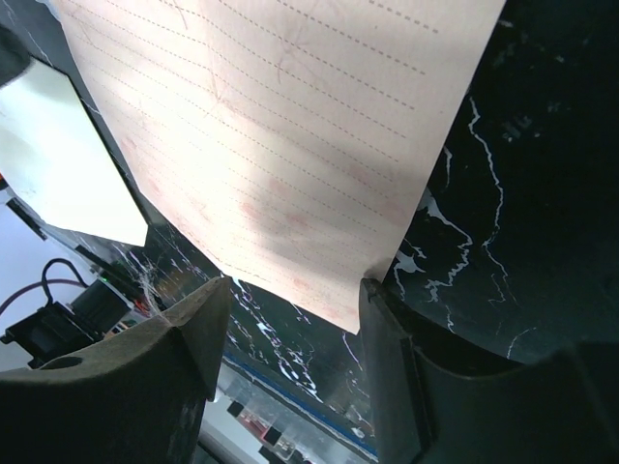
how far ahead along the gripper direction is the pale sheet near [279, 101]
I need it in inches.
0.5 inches
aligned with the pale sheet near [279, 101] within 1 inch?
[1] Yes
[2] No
[2] No
